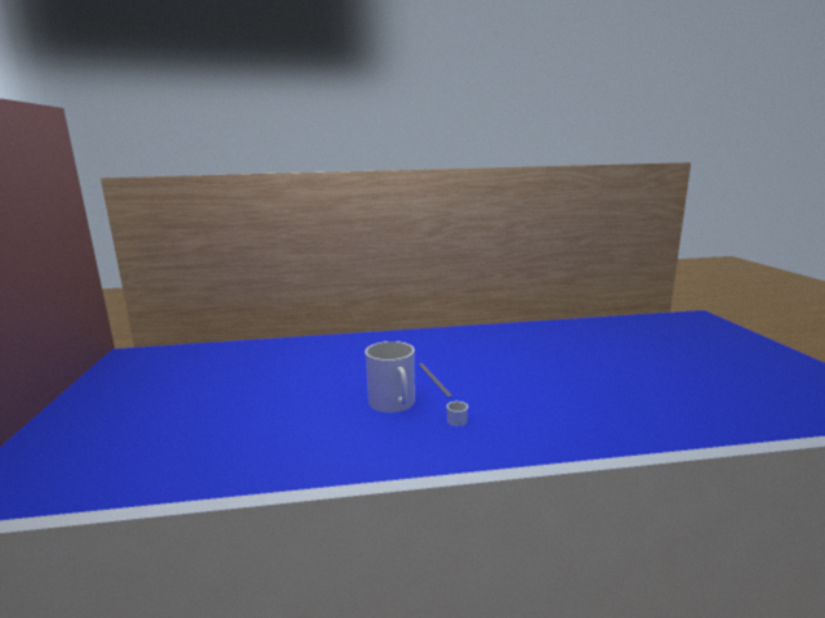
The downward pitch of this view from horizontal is 18°.
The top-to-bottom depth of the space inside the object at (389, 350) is 11 centimetres.
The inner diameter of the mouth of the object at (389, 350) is 9 centimetres.
